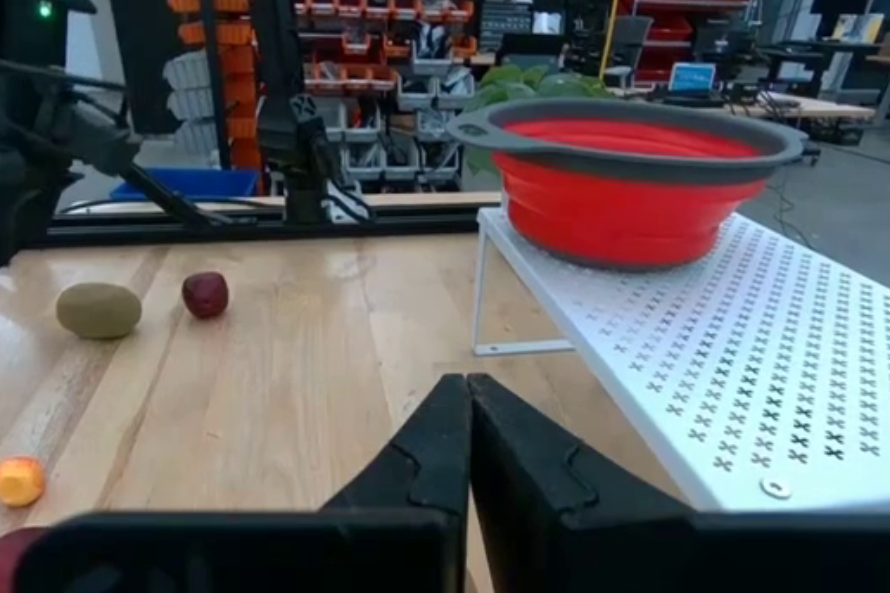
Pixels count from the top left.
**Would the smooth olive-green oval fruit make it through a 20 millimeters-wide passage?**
No.

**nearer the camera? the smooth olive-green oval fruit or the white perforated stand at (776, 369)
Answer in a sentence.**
It looks like the white perforated stand is nearer.

